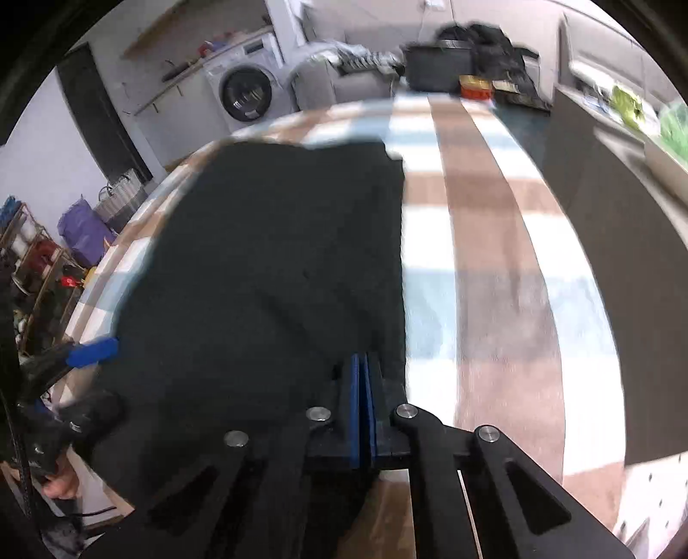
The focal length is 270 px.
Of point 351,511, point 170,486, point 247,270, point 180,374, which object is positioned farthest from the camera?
point 247,270

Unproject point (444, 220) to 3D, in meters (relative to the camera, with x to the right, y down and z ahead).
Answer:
(0.078, -0.066, 0.212)

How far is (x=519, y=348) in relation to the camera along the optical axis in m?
0.139

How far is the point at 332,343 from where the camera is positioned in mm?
144

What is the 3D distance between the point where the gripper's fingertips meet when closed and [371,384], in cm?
3.5

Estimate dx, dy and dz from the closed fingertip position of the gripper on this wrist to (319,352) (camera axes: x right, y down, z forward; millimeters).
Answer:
(-20, -6, 13)

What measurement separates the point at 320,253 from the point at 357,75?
5.897 ft

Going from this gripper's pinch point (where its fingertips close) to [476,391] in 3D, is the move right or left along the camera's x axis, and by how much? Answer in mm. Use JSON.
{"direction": "right", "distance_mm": 68}

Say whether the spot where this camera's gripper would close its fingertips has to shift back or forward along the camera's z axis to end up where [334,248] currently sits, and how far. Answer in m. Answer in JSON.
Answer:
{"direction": "forward", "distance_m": 0.054}

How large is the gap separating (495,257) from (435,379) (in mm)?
106

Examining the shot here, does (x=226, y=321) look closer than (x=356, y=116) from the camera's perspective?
Yes

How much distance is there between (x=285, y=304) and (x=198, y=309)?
0.219ft

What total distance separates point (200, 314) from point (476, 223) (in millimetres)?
226

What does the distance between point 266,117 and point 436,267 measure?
214.8 centimetres

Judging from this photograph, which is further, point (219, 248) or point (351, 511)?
point (219, 248)

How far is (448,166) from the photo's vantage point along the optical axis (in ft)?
0.858

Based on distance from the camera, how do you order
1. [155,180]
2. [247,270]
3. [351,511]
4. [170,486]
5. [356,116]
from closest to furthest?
[170,486]
[351,511]
[247,270]
[356,116]
[155,180]

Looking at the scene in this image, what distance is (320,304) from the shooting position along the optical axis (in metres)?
0.158

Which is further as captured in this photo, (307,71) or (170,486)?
(307,71)

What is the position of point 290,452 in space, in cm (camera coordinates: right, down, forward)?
(-1.7, 4.1, 6.0)

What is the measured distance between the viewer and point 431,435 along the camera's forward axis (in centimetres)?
6.6

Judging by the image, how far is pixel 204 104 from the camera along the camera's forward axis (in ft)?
5.293

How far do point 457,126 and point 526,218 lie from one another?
241 mm

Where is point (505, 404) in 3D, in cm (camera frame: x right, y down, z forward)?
(8.5, 6.1, 12.2)

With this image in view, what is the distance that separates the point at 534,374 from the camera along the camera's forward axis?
12.7 cm

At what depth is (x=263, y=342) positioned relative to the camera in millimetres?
147

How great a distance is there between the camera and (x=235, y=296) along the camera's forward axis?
0.164 metres
